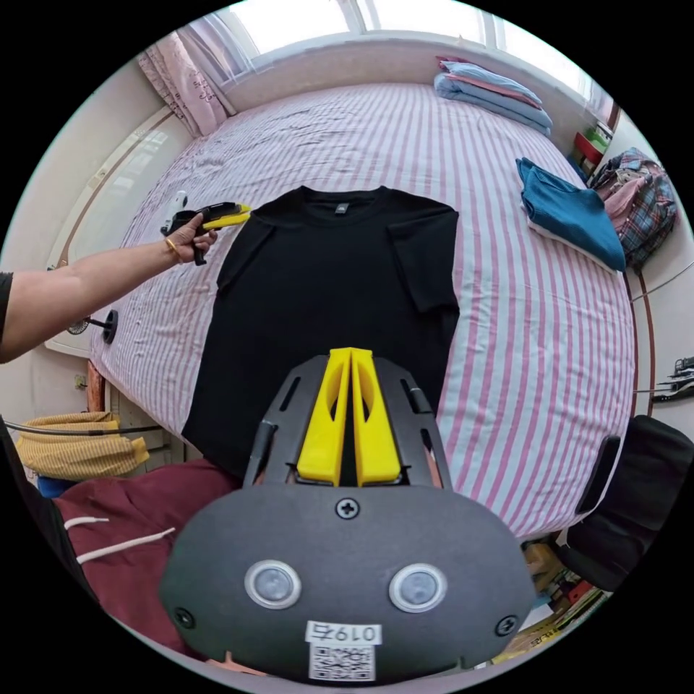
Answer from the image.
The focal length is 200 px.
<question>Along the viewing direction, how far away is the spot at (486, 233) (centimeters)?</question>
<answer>41.8 centimeters from the camera.</answer>
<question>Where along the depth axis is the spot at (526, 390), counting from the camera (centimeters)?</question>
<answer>The depth is 34.7 centimeters.</answer>
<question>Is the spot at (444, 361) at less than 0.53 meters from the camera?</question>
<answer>yes</answer>
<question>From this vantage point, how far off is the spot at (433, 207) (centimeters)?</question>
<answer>44.4 centimeters or so.</answer>
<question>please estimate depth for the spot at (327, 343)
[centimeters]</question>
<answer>Maybe 44.9 centimeters.</answer>
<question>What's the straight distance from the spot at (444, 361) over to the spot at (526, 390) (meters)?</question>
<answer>Best guess: 0.217 meters.</answer>
